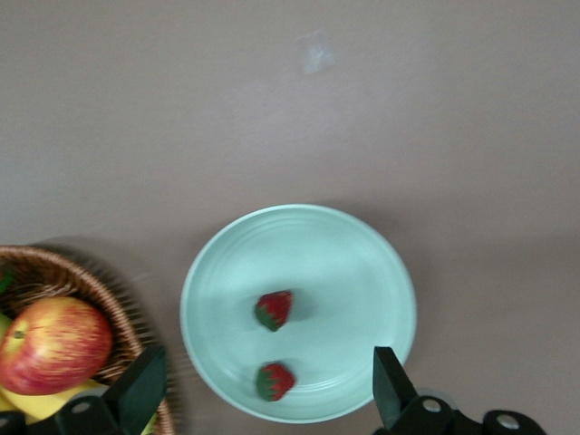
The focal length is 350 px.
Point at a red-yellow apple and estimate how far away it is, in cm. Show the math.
Location: (53, 343)
Endpoints: (56, 297), (56, 392)
Apparent size = 392 − 297 = 95 px
True size ≈ 7.2 cm
Distance from the camera = focal length × true size ÷ apparent size = 350 × 7.2 ÷ 95 = 26.5 cm
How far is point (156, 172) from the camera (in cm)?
30.5
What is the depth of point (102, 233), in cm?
31.6
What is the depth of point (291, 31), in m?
0.28
